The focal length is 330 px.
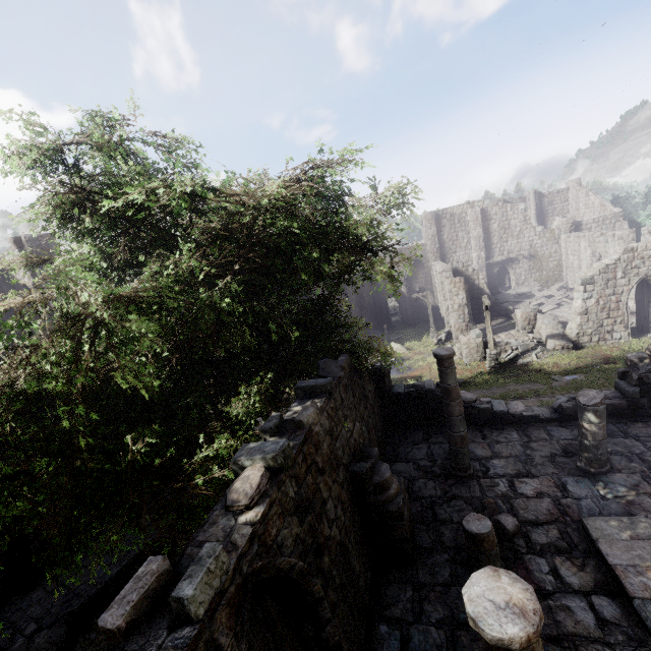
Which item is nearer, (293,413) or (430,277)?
(293,413)

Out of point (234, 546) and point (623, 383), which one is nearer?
point (234, 546)

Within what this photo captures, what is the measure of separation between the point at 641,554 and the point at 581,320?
18.3m

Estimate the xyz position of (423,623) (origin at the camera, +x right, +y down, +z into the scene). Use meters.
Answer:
(1.92, 5.83, 6.38)

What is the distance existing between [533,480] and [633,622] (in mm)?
3648

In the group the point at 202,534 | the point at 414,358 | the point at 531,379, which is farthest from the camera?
the point at 414,358

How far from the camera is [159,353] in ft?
26.2

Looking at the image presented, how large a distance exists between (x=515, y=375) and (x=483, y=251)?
23865 mm

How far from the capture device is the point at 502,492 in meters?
8.98

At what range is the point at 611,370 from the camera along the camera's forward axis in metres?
17.1

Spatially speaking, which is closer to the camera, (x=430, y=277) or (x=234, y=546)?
(x=234, y=546)

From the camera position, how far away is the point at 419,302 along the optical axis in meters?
42.2

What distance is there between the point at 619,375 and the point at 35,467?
1618 centimetres

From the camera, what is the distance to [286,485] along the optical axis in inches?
176

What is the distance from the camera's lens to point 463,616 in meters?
6.32

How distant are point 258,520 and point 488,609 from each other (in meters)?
2.35

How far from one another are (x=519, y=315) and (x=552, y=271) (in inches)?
688

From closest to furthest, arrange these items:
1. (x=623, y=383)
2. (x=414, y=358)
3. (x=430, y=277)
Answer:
(x=623, y=383) → (x=414, y=358) → (x=430, y=277)

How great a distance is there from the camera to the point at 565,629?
5.75 m

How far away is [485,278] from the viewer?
1540 inches

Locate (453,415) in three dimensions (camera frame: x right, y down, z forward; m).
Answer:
(3.71, 2.62, 9.46)

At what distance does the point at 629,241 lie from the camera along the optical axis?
2719 centimetres

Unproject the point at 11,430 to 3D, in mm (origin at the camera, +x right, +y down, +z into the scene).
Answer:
(-10996, 3689, 11406)
